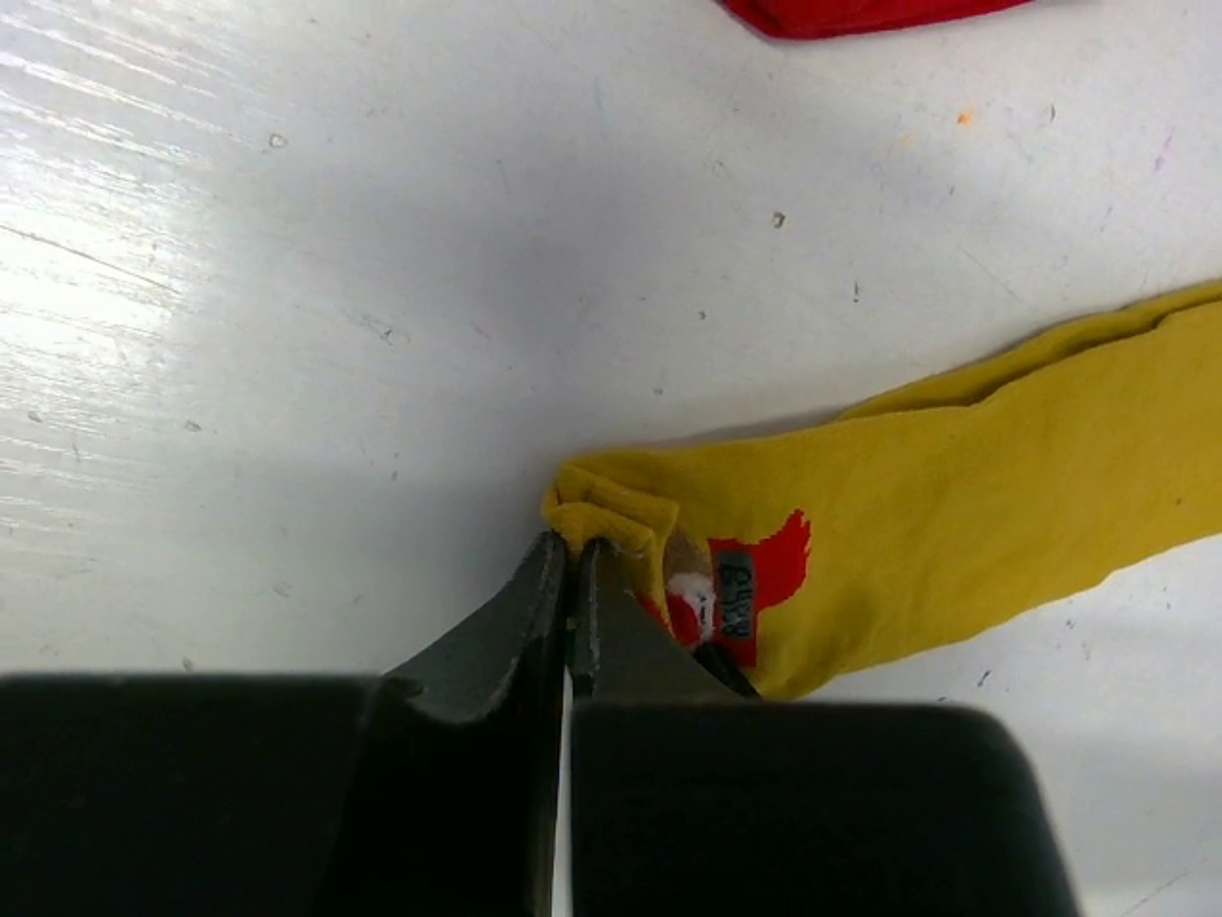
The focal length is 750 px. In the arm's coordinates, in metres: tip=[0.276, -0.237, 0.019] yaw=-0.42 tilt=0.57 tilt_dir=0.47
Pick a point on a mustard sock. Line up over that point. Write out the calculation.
Mustard sock: at (863, 539)
Going straight down, the gripper lands at: (562, 527)
Gap right in the picture ≈ 0.076 m
Gap up in the picture ≈ -0.016 m
Picture right, in the arm's axes = (cos(yaw), sin(yaw)) = (cos(-0.42), sin(-0.42)) = (0.913, -0.408)
Picture up, in the arm's axes = (-sin(yaw), cos(yaw)) = (0.408, 0.913)
Move = gap right × picture right + gap up × picture up = 0.076 × (0.913, -0.408) + (-0.016) × (0.408, 0.913) = (0.063, -0.046) m
New position = tip + move = (0.276, -0.237) + (0.063, -0.046) = (0.339, -0.283) m
Length of the move = √(0.063² + (-0.046)²) = 0.078 m
Already lined up (within 0.02 m)? 0.078 ≥ 0.02, so no
